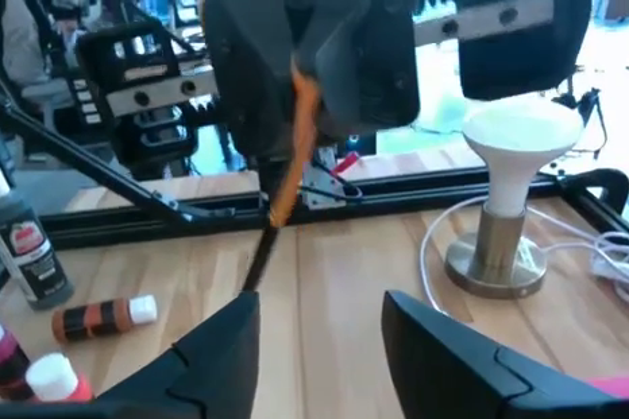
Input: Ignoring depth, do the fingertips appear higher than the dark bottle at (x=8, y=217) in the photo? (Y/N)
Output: N.
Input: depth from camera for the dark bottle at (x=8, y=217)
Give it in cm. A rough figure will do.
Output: In this image, the depth of the dark bottle at (x=8, y=217) is roughly 44 centimetres.
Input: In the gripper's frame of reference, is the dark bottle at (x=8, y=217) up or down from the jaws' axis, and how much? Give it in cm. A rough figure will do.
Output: The up/down offset of the dark bottle at (x=8, y=217) from the tool axis, in gripper coordinates, is 8 centimetres down.
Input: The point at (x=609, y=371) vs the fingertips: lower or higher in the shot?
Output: The point at (x=609, y=371) is lower in the shot.
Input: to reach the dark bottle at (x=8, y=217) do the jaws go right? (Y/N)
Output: N
